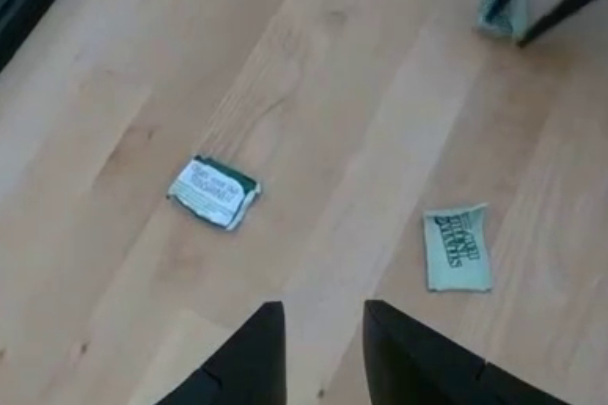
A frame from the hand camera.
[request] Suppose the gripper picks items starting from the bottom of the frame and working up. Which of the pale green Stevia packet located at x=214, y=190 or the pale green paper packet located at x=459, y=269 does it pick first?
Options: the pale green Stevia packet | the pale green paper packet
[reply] the pale green paper packet
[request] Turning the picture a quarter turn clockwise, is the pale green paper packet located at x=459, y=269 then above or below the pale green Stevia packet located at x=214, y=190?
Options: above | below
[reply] below
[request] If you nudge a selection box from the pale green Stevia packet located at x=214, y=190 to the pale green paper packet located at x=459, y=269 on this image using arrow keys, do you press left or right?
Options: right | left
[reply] right
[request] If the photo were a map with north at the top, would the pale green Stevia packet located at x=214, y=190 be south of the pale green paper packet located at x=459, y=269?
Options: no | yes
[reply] no
